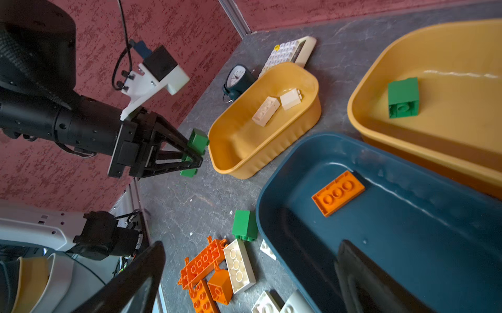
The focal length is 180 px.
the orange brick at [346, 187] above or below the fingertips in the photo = Above
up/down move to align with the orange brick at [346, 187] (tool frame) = Down 63 mm
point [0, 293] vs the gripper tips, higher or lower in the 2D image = Lower
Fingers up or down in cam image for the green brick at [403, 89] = Up
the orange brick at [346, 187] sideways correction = Right 137 mm
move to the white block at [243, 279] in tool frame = Left 8 mm, down 189 mm and forward 95 mm
